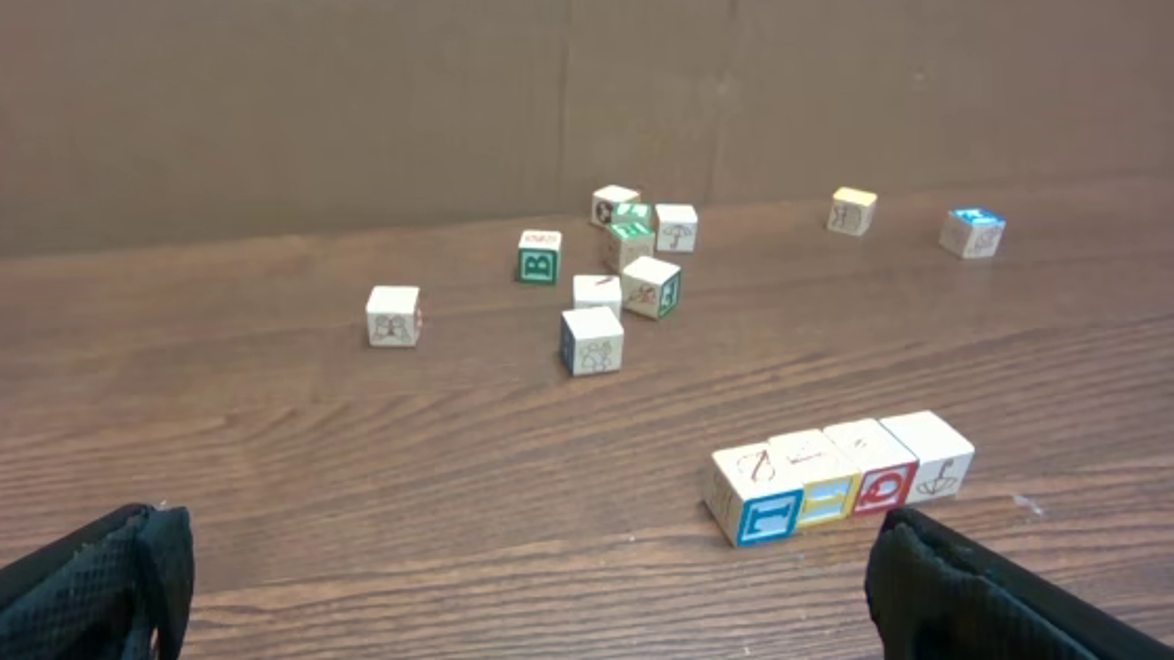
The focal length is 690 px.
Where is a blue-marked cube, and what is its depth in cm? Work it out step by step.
Pixel: (971, 230)
Edge pixels: (963, 258), (979, 208)
Size in the image = √((979 − 963)² + (258 − 208)²) = 52 px
Physical size ≈ 4.1 cm
Distance = focal length × physical size ÷ size in the image = 690 × 4.1 ÷ 52 = 54.4 cm
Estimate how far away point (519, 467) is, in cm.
35.1
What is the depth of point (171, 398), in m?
0.404
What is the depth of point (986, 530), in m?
0.312
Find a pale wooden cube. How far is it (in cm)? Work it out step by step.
Pixel: (750, 488)
Edge pixels: (706, 504), (799, 485)
Size in the image = √((799 − 706)² + (504 − 485)²) = 95 px
Physical size ≈ 4.3 cm
Distance = focal length × physical size ÷ size in the image = 690 × 4.3 ÷ 95 = 31.2 cm
